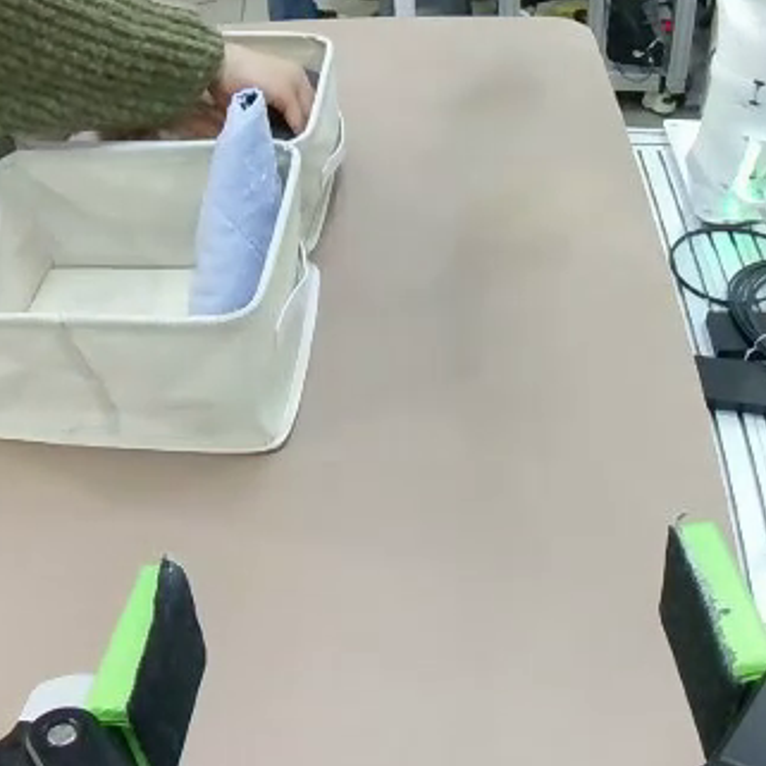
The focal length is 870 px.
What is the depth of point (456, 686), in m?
0.504
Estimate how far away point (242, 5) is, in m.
3.406
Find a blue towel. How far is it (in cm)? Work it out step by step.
Location: (237, 218)
Edges: (203, 198), (278, 213)
Apparent size = √((278 − 203)² + (213 − 198)²) = 76 px
Real size ≈ 5.9 cm
Distance from the camera = focal length × real size ÷ apparent size = 870 × 5.9 ÷ 76 = 67.5 cm
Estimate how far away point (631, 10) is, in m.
2.735
